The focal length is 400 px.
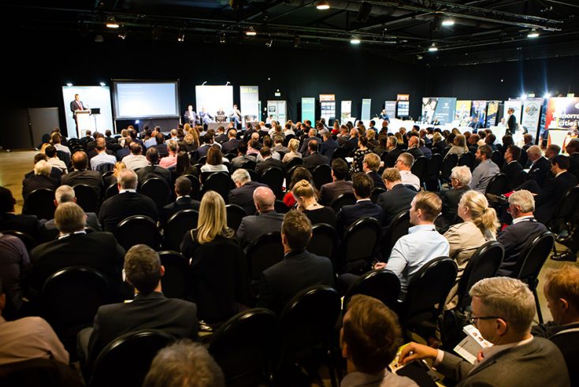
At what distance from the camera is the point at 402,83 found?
25459mm

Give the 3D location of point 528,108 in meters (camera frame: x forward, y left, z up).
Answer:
(17.82, -10.68, 3.81)

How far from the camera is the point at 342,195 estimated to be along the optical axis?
5107mm

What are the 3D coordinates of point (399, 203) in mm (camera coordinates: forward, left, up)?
(4699, -1302, -121)

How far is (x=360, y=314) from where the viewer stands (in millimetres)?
1560

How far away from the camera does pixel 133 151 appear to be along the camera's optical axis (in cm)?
737

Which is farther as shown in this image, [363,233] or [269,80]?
[269,80]

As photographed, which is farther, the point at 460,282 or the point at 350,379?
the point at 460,282

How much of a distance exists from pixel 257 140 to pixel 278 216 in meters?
6.65

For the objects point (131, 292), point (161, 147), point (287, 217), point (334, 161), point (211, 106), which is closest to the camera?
point (287, 217)

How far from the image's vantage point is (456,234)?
3523 mm

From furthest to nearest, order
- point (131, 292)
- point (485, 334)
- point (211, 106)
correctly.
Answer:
point (211, 106), point (131, 292), point (485, 334)

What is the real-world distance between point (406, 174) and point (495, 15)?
10.5 m

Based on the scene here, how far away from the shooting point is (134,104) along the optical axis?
1812cm

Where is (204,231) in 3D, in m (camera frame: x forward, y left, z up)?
(3.20, 0.68, -0.30)

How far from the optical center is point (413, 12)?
43.7ft

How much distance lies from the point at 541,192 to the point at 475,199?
330cm

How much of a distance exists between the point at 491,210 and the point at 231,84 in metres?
18.4

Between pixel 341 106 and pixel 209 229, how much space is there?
21.5 m

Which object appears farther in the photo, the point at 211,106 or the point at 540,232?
the point at 211,106

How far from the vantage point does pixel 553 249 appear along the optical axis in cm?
590

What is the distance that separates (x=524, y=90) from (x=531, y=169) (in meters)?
14.5

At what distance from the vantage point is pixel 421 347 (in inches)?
81.9
